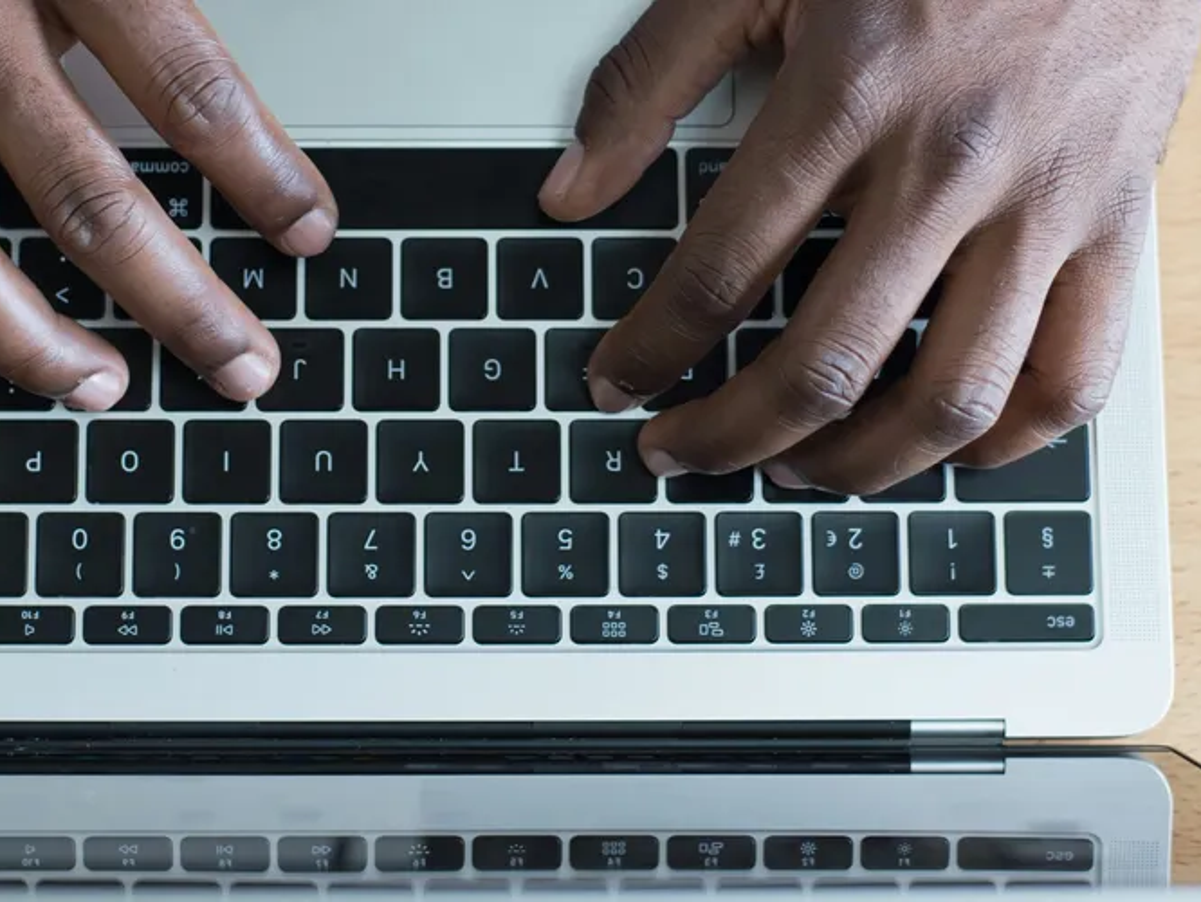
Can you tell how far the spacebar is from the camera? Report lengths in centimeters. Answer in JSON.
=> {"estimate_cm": 37.3}
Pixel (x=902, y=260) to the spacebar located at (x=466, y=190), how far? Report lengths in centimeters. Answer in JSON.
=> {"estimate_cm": 8.9}
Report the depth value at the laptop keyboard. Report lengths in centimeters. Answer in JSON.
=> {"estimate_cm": 36.8}
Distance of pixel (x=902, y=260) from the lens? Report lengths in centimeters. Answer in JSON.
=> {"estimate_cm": 34.4}
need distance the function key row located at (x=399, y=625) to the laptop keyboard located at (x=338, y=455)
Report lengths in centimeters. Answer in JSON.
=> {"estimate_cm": 3.5}
